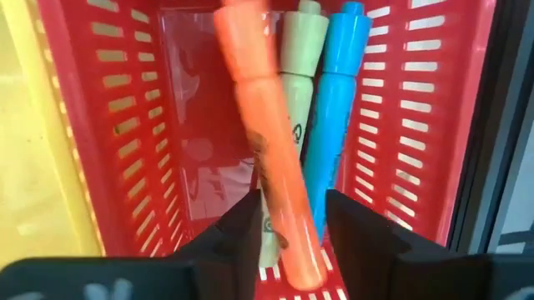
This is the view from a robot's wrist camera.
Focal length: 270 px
Relative to my fingers, the orange plastic highlighter marker located at (x=242, y=27) is on my left.
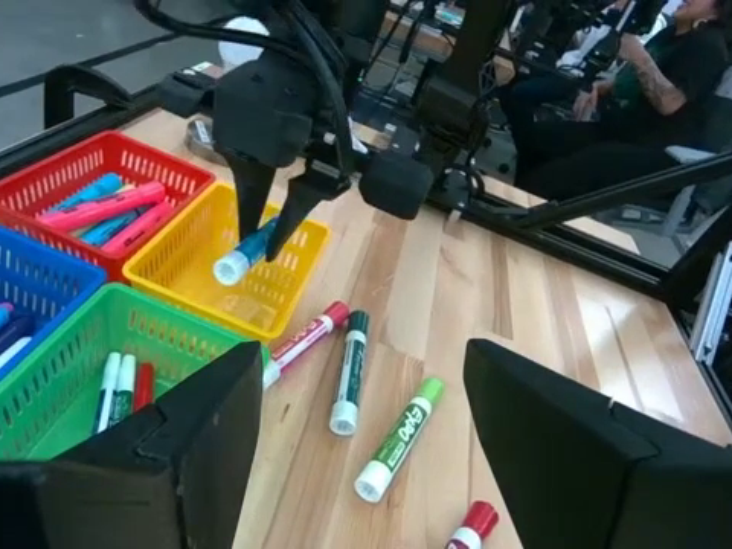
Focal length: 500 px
Relative to my fingers, the red basket located at (x=26, y=192) is on my left.
